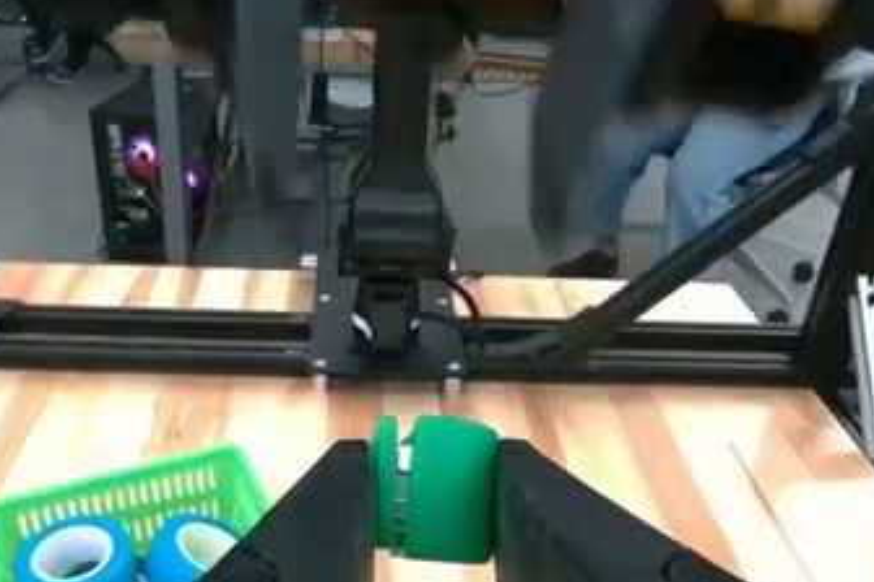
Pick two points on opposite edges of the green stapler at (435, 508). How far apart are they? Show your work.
Actual span ≈ 1.7 cm
Edge pixels: (435, 417), (435, 559)
Span in the image = 559 − 417 = 142 px
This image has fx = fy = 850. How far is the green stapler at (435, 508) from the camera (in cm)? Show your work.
Distance = focal length × actual span / span in the image = 850 × 1.7 / 142 = 10.2 cm
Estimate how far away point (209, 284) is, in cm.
81.9
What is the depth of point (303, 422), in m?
0.643
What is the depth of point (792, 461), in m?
0.623
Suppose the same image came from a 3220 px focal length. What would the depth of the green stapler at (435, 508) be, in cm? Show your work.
Distance = focal length × actual span / span in the image = 3220 × 1.7 / 142 = 38.5 cm
